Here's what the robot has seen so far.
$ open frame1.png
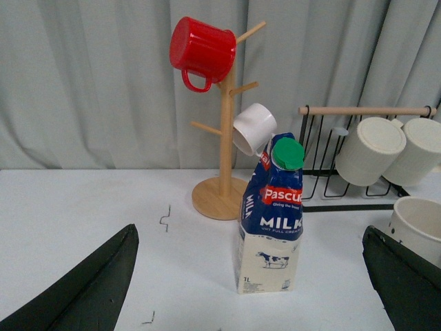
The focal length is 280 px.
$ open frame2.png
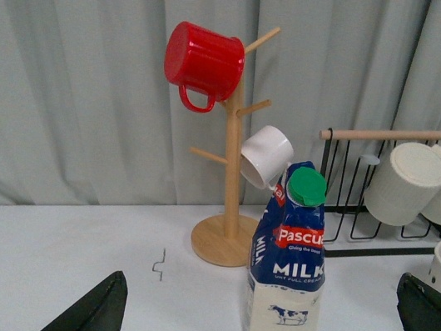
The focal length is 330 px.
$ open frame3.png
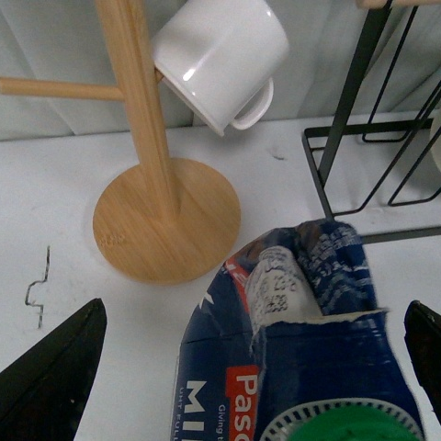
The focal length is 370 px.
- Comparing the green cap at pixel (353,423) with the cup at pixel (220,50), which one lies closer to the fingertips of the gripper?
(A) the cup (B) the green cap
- B
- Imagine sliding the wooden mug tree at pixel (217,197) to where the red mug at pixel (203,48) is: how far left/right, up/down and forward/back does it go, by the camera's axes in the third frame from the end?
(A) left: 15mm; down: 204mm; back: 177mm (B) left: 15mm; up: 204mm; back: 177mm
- B
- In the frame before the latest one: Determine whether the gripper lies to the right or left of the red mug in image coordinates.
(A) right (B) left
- A
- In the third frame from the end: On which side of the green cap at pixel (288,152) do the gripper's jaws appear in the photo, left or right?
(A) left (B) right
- A
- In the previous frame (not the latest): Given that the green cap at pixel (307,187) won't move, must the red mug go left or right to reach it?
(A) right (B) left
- A
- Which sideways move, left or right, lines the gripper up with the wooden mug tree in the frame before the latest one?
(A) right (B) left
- B
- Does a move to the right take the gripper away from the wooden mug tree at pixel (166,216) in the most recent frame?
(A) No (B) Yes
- B
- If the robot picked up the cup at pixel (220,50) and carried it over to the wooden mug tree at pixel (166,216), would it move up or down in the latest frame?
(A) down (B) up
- A
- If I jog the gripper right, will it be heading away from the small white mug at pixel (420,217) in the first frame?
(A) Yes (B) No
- B
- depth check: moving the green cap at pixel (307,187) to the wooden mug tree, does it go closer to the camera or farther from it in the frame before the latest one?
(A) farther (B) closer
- A
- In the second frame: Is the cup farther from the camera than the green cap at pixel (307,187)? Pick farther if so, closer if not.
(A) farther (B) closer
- A
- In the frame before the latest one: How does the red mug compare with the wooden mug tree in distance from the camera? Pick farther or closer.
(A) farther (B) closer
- B
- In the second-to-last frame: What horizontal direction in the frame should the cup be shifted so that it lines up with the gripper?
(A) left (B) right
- A
